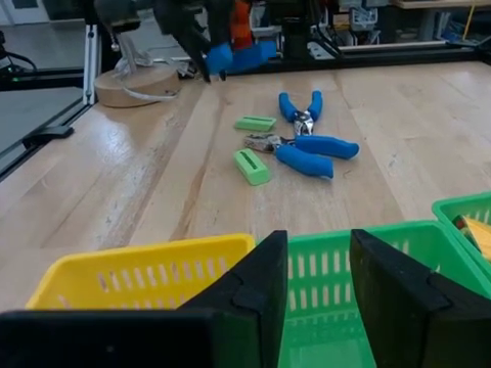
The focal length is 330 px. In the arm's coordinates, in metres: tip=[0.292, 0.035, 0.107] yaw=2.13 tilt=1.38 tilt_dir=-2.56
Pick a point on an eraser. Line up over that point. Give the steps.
Eraser: at (254, 169)
Spot straight below the gripper: below the image
Gap right in the image ≈ -0.051 m
Gap up in the image ≈ 0.215 m
Image right, in the arm's axes = (cos(yaw), sin(yaw)) = (cos(2.13), sin(2.13)) = (-0.531, 0.848)
Image up, in the arm's axes = (-sin(yaw), cos(yaw)) = (-0.848, -0.531)
Move = gap right × image right + gap up × image up = -0.051 × (-0.531, 0.848) + 0.215 × (-0.848, -0.531) = (-0.155, -0.157) m
New position = tip + move = (0.292, 0.035) + (-0.155, -0.157) = (0.137, -0.122) m
Length of the move = √((-0.155)² + (-0.157)²) = 0.221 m
Lined up before moving (within 0.02 m)? 0.221 ≥ 0.02, so no
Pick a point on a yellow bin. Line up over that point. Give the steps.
Yellow bin: at (133, 277)
Spot straight below the gripper: below the image
Gap right in the image ≈ -0.104 m
Gap up in the image ≈ 0.051 m
Image right, in the arm's axes = (cos(yaw), sin(yaw)) = (cos(2.13), sin(2.13)) = (-0.531, 0.848)
Image up, in the arm's axes = (-sin(yaw), cos(yaw)) = (-0.848, -0.531)
Move = gap right × image right + gap up × image up = -0.104 × (-0.531, 0.848) + 0.051 × (-0.848, -0.531) = (0.012, -0.115) m
New position = tip + move = (0.292, 0.035) + (0.012, -0.115) = (0.304, -0.080) m
Length of the move = √(0.012² + (-0.115)²) = 0.116 m
Lined up before moving (within 0.02 m)? 0.116 ≥ 0.02, so no
